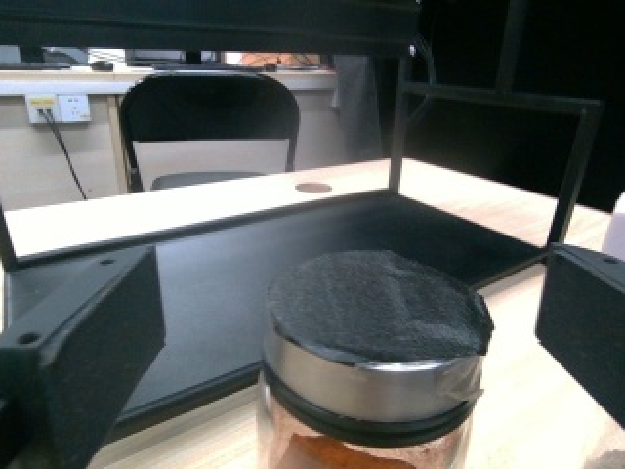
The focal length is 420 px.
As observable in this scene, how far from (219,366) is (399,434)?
170 mm

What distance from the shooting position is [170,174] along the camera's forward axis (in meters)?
1.428

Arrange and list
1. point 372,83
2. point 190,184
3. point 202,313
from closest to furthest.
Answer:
point 202,313
point 190,184
point 372,83

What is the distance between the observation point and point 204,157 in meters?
1.587

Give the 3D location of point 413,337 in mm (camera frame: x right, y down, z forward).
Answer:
(21, 21, 88)

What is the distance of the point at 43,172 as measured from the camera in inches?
53.07

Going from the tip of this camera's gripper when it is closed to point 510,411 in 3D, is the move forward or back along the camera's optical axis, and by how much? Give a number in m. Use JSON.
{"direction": "forward", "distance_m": 0.115}

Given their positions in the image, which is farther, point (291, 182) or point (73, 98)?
point (73, 98)

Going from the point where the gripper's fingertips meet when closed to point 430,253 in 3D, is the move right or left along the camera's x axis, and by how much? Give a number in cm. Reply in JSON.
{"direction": "right", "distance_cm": 9.7}

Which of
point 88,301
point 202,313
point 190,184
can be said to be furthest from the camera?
point 190,184

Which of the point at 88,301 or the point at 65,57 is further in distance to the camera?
the point at 65,57

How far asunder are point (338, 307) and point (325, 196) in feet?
1.535

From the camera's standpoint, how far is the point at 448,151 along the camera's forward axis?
5.111 ft

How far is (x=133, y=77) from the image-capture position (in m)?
1.408

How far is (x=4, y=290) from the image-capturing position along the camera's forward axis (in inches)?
12.26

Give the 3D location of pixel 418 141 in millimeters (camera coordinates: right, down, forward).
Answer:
(414, -362, 1658)

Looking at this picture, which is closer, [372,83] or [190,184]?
[190,184]

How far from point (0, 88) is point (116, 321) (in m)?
1.502

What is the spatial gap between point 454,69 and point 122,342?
5.243 ft

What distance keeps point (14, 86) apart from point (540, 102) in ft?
4.643

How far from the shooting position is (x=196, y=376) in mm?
228

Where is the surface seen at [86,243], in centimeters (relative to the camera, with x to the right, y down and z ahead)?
(-20.0, 0.8, 37.1)

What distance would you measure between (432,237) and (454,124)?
1.231 metres

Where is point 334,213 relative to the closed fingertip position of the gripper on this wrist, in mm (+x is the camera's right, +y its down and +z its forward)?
(16, -29, 359)

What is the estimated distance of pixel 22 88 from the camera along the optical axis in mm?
1242

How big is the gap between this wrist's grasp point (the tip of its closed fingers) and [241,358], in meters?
0.155

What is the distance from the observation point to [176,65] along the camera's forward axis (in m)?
1.645
